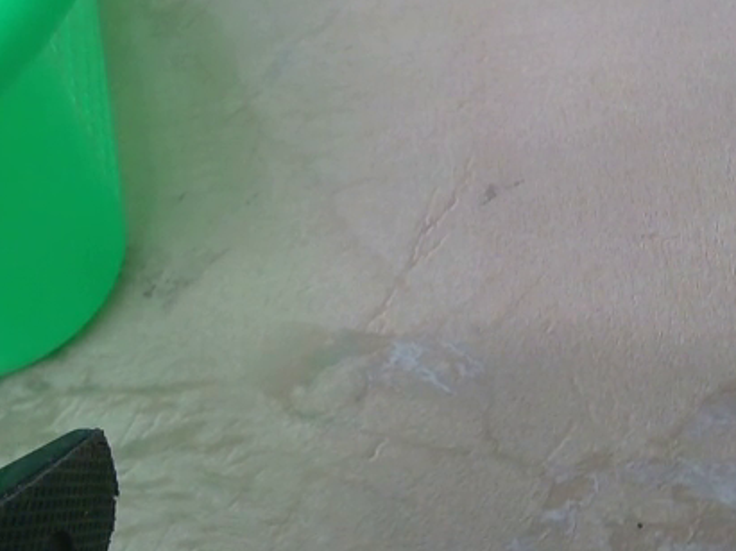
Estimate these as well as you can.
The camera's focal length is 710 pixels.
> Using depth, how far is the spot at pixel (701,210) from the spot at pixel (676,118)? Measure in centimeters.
4 centimeters
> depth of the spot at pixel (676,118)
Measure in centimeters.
20 centimeters
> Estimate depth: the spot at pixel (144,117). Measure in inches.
10 inches
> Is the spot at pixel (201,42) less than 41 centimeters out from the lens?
Yes
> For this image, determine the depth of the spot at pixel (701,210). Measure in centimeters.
18 centimeters
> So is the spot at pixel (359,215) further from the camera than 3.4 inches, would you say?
Yes
